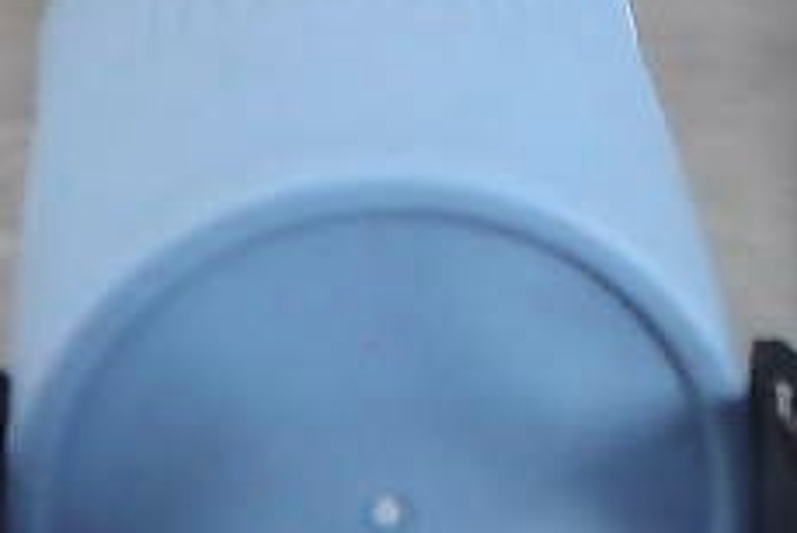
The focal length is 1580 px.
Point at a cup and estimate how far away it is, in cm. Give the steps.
Pixel: (384, 513)
Opposite edges: (19, 323), (722, 323)
Size in pixels = 722 − 19 = 703 px
Physical size ≈ 5.2 cm
Distance = focal length × physical size ÷ size in pixels = 1580 × 5.2 ÷ 703 = 11.7 cm
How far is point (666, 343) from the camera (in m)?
0.12
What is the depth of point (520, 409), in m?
0.12
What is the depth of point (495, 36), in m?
0.13
